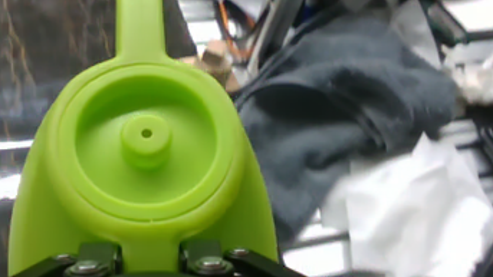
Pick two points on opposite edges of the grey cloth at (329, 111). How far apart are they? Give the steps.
Real span ≈ 14.6 cm
Opposite edges: (283, 49), (360, 152)
Apparent span = √((360 − 283)² + (152 − 49)²) = 129 px
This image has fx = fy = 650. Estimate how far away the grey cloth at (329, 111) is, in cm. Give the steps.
Depth = focal length × real span / apparent span = 650 × 14.6 / 129 = 73.6 cm
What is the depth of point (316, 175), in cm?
68.4
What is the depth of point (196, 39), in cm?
81.8
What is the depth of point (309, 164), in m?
0.683
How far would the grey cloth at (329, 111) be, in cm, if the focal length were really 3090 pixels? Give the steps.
Depth = focal length × real span / apparent span = 3090 × 14.6 / 129 = 349.7 cm
